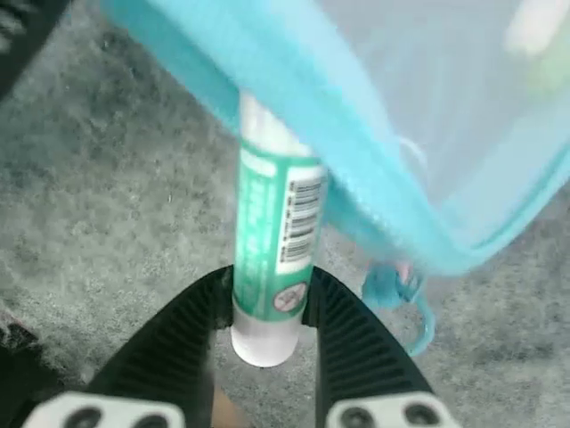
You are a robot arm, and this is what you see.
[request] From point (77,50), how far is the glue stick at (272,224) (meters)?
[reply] 0.123 metres
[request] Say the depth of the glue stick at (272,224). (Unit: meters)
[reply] 0.082 metres
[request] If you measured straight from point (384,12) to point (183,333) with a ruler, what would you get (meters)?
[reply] 0.127 metres
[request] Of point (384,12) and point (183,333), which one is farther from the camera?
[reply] Point (384,12)
